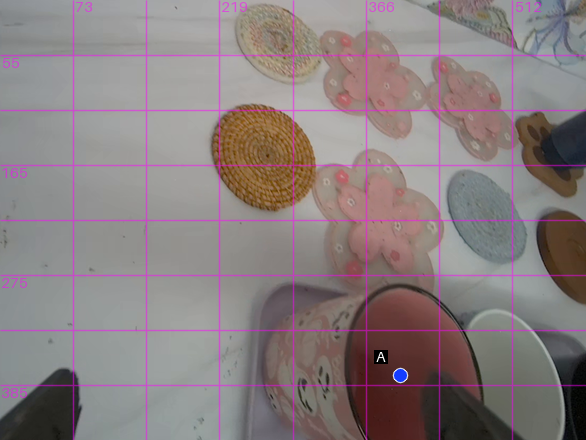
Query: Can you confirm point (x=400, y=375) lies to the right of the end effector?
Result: yes
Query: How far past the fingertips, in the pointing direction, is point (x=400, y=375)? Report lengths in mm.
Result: About 99 mm along the axis.
